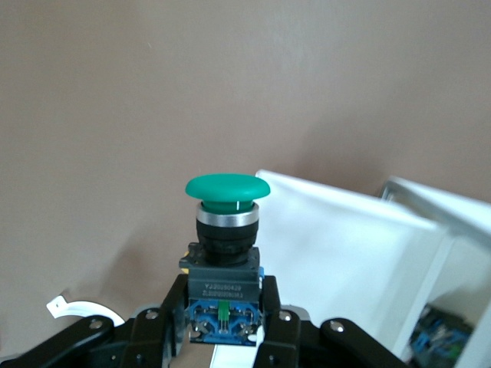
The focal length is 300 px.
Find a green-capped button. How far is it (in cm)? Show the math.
Pixel: (225, 193)
Opposite edges: (187, 193), (268, 193)
Apparent size = 268 − 187 = 81 px
Real size ≈ 3.8 cm
Distance from the camera = focal length × real size / apparent size = 300 × 3.8 / 81 = 14.1 cm
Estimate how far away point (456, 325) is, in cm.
35.2
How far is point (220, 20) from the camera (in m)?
0.35
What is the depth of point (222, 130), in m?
0.38
